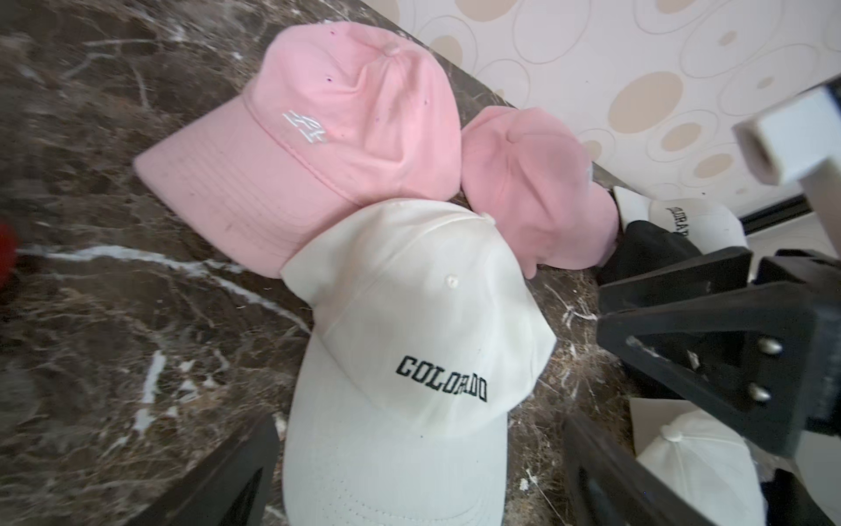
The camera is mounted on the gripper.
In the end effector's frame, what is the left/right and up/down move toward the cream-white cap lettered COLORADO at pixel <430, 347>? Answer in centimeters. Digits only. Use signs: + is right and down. 0.8, 3.8
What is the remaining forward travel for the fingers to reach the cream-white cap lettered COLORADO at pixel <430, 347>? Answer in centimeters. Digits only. 7.7
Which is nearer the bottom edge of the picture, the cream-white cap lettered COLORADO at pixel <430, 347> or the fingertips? the fingertips
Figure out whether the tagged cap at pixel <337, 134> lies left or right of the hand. left
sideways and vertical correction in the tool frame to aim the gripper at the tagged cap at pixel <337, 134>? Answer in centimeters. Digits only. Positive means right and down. -6.2, -6.7
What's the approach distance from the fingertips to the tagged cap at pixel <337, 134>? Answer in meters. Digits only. 0.186
